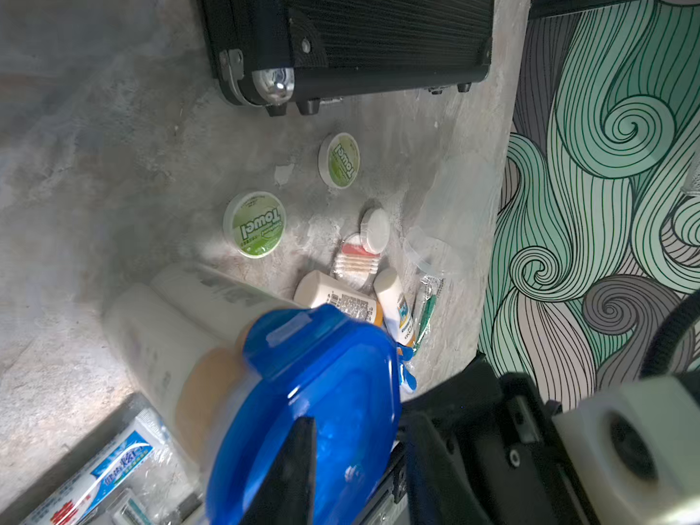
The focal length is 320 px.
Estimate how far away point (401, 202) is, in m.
0.381
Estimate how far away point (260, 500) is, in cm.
6.3
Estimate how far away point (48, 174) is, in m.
0.152
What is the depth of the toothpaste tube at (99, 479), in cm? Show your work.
True size ~ 2.1 cm
Opposite edges: (86, 465), (111, 492)
Size in pixels = sqrt((111 - 86)**2 + (492 - 465)**2) = 37 px
Distance = focal length * true size / size in pixels = 320 * 2.1 / 37 = 18.2 cm
